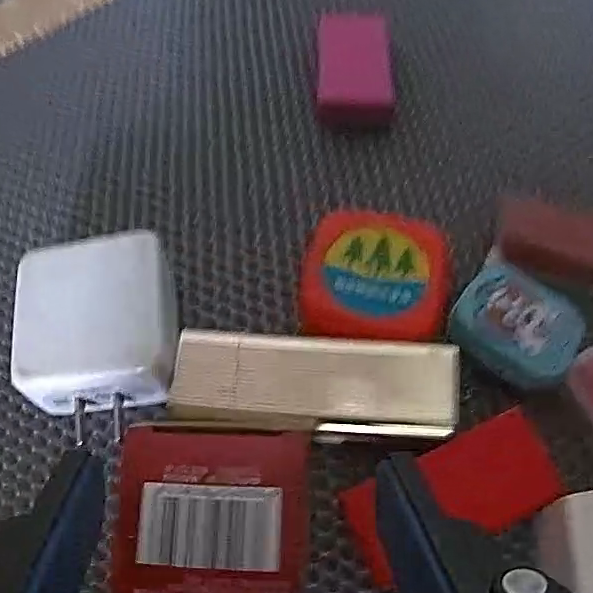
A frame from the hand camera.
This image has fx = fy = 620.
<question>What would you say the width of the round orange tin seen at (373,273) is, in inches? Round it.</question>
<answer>Probably around 2 inches.</answer>
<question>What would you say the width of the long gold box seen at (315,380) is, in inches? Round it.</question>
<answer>Probably around 1 inch.</answer>
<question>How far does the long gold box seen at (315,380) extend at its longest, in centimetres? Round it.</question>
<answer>Around 8 centimetres long.</answer>
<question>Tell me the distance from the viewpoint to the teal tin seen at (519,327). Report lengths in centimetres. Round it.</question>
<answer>Looks like 17 centimetres.</answer>
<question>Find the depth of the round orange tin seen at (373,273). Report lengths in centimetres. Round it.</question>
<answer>Maybe 19 centimetres.</answer>
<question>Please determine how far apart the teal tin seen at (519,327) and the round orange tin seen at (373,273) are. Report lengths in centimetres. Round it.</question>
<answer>Approximately 5 centimetres.</answer>
